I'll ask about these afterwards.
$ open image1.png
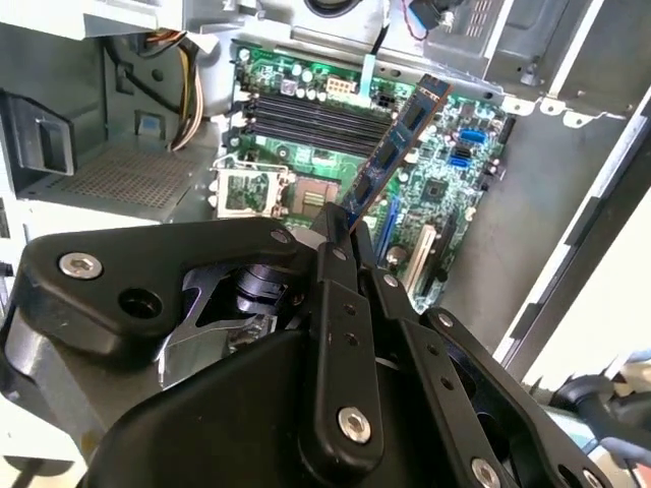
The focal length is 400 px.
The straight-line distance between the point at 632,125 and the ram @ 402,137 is 0.15 m.
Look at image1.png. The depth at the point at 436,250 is 0.41 m.
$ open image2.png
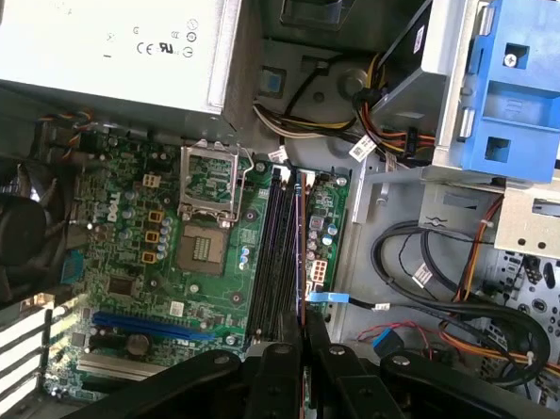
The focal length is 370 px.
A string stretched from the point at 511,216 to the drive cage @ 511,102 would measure 0.05 m.
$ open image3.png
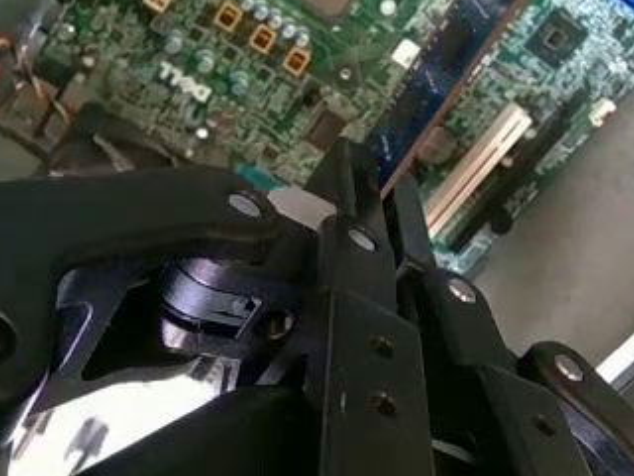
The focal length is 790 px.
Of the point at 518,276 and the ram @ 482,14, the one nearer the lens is the ram @ 482,14.
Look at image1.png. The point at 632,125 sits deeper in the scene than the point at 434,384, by 0.13 m.
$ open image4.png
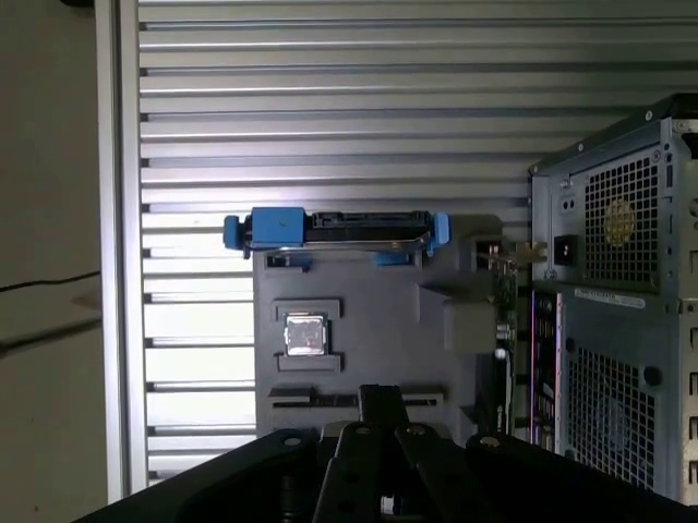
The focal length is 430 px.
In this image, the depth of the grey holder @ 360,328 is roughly 0.37 m.
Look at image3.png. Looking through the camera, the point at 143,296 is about 0.11 m away.
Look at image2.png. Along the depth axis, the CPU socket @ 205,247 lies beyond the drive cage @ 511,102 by 0.15 m.
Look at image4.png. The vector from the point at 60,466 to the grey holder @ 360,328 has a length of 1.24 m.
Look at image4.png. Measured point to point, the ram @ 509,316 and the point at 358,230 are 0.14 m apart.
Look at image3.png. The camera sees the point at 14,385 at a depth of 0.07 m.
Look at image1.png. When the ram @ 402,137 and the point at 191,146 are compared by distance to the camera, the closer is the ram @ 402,137.
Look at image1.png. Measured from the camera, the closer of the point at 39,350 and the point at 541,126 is the point at 39,350.
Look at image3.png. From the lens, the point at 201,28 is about 0.36 m away.
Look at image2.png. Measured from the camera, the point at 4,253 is 0.22 m away.
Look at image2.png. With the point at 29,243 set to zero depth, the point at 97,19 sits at -0.06 m.
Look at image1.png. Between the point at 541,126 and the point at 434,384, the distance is 0.31 m.
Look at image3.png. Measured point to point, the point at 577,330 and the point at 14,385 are 0.30 m apart.
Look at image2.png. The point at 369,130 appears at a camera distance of 0.29 m.
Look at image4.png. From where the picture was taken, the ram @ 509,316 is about 0.30 m away.
